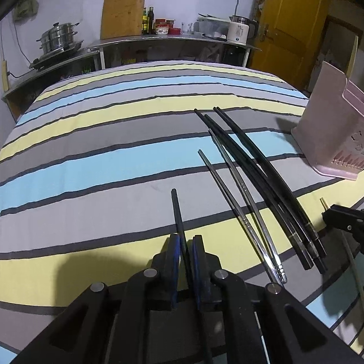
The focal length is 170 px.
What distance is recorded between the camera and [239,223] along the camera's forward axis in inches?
5.37

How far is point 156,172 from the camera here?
162 millimetres

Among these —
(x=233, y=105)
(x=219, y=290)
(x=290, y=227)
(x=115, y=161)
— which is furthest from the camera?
(x=233, y=105)

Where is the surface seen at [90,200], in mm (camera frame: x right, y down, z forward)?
(-83, 15, 140)

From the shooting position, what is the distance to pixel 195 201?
14.6cm

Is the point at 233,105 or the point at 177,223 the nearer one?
the point at 177,223

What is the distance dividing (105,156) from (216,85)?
259mm

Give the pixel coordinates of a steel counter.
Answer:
(161,39)

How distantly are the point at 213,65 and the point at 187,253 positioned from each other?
49.3 cm

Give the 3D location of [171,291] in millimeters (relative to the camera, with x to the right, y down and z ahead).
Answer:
(-5, 51, 69)

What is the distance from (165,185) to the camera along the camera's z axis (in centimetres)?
15.4

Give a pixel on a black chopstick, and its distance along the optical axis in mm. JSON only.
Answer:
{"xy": [176, 210], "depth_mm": 140}

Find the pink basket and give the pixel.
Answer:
[338, 131]

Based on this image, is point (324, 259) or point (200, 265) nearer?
point (200, 265)

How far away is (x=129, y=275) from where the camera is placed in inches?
4.22

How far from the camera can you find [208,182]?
0.159 metres

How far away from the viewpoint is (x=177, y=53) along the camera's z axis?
3.747 feet

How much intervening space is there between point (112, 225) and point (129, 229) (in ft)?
0.050

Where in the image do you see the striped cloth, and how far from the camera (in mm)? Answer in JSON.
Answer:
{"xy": [91, 167], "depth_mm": 161}

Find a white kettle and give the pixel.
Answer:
[239,30]

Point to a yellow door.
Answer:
(287, 33)

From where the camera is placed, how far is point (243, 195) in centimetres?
15.4

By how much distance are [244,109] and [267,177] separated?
139 mm
